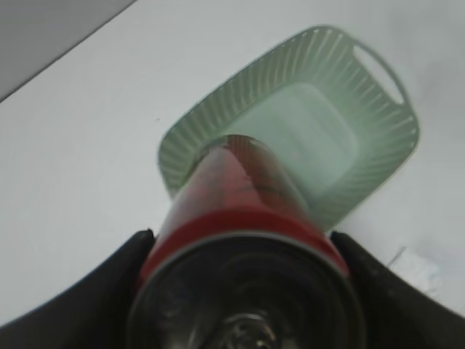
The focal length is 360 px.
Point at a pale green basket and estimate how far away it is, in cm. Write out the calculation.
Position in the image: (378, 102)
Edge pixels: (234, 75), (347, 214)
Span in the image = sqrt((347 - 234)^2 + (214 - 75)^2) = 179 px
True span ≈ 18.0 cm
Distance from the camera = focal length * true span / span in the image = 360 * 18.0 / 179 = 36.2 cm
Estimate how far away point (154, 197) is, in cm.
38.4
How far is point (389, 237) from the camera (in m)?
0.38
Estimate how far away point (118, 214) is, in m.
0.38
